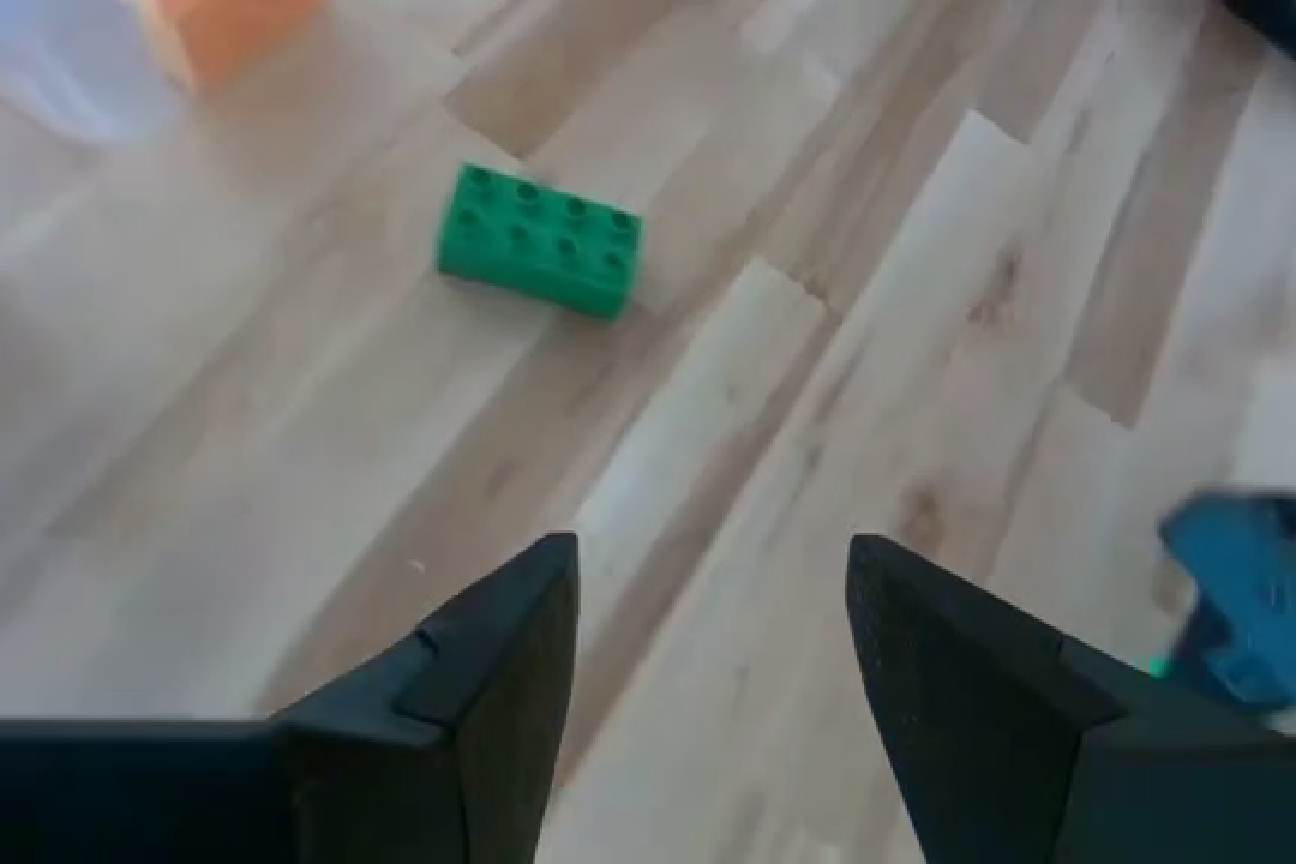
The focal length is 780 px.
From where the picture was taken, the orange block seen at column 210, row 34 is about 24.2 cm away.
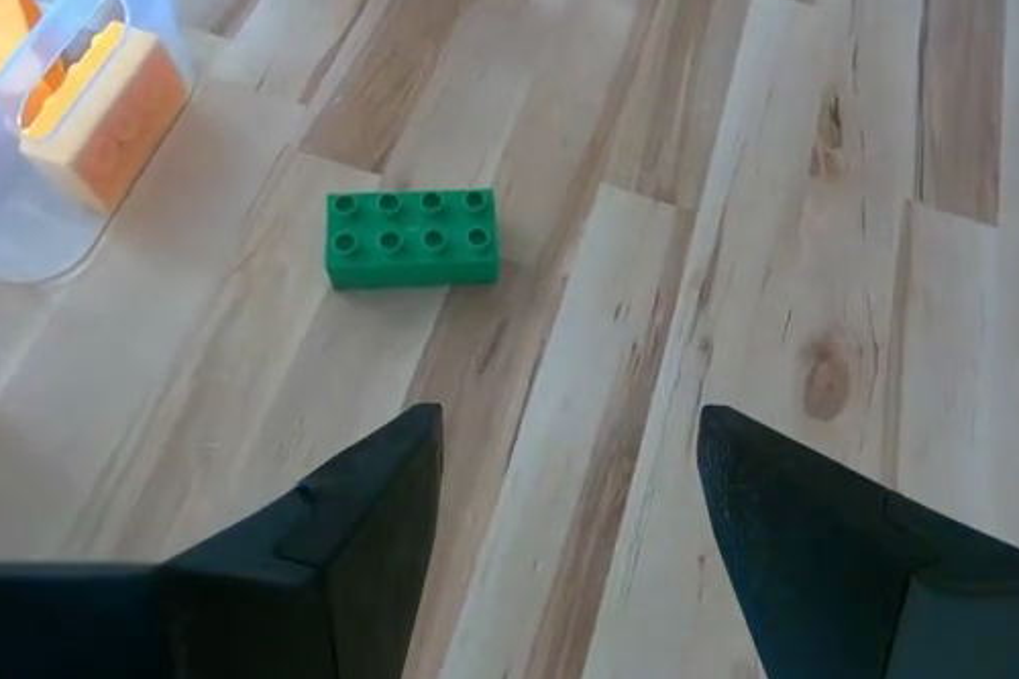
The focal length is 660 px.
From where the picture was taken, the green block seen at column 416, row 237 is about 24.9 cm away.
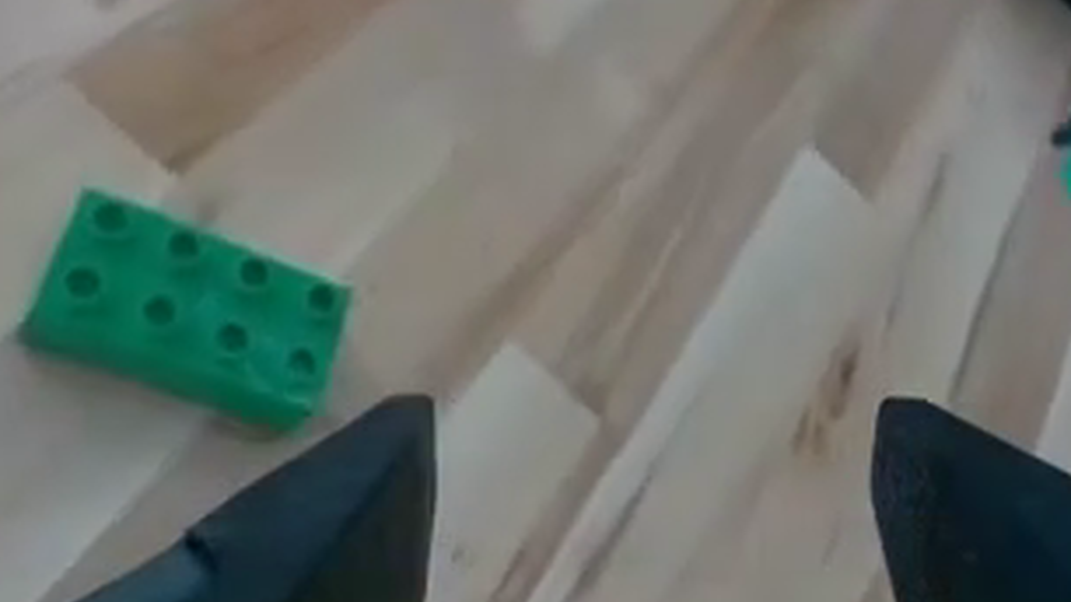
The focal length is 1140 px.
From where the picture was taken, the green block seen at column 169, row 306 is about 24.6 cm away.
